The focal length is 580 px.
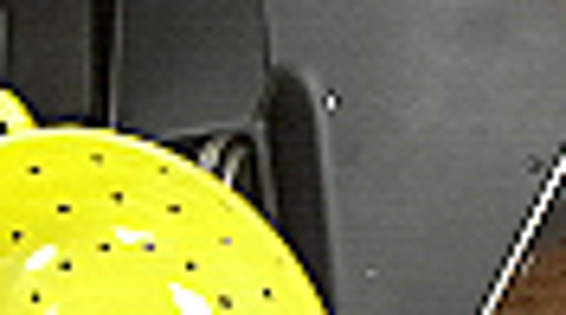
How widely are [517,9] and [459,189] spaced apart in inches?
5.14

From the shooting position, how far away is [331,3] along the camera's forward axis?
18.19 inches

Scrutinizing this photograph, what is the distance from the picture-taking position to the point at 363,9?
45.2 centimetres

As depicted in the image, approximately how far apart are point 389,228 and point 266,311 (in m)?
0.291

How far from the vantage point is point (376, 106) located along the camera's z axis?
440 mm

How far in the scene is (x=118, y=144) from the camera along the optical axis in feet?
0.429

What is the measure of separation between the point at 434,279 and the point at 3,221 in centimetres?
32.7

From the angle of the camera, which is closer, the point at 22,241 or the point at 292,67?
the point at 22,241

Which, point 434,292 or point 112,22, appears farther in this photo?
point 112,22

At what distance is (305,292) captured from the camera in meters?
0.137

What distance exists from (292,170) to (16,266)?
0.990 feet

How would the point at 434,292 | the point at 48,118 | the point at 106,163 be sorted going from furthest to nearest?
1. the point at 48,118
2. the point at 434,292
3. the point at 106,163

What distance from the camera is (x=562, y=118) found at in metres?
0.392

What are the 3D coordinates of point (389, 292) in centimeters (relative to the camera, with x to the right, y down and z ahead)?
(7.4, 9.5, 41.9)

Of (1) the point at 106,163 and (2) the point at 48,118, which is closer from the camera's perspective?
(1) the point at 106,163

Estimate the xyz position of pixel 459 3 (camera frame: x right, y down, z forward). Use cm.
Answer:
(12.6, -11.2, 42.7)

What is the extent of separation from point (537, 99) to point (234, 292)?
1.044 ft

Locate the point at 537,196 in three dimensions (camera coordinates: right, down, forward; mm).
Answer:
(164, 25, 392)

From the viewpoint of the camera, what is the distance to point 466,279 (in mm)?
401

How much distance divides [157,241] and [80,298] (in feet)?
0.085

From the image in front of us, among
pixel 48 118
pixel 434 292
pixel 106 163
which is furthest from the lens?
pixel 48 118

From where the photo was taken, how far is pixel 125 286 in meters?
0.150

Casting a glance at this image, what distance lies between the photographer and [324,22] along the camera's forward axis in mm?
463
